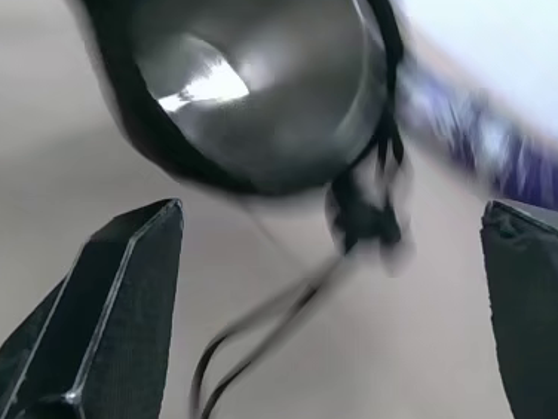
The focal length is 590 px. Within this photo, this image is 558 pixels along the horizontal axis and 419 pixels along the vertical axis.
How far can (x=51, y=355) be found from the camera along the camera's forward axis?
6.2 cm

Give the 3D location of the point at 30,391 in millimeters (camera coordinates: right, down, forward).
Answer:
(-25, 18, 59)

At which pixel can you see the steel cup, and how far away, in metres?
(247, 48), 0.127 metres

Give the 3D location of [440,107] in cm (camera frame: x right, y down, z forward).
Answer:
(10.7, -6.8, 39.2)

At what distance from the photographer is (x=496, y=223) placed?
0.314 feet

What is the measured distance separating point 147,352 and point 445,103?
346 millimetres

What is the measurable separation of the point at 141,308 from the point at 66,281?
1.2 cm

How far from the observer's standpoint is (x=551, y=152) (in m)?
0.401

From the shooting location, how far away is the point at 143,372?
3.11 inches

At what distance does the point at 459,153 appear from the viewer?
39.8 cm

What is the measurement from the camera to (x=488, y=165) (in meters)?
0.395

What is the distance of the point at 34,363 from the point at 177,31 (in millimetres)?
84

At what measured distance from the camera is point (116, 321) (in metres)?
0.069

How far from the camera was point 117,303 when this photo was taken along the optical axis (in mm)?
70
